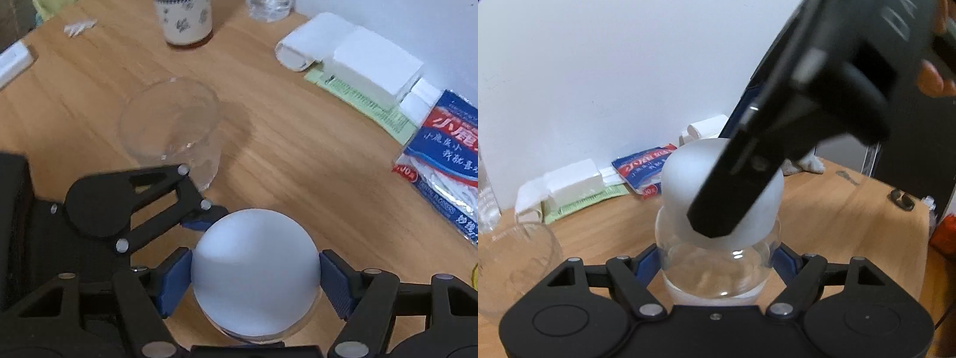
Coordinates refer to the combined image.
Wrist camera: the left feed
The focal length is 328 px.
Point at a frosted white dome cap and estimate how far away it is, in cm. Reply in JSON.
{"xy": [255, 272], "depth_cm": 12.5}
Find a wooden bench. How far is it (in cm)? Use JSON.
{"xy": [303, 158], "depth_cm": 32.2}
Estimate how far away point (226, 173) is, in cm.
31.6
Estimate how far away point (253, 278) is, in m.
0.12
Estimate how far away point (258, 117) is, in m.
0.35
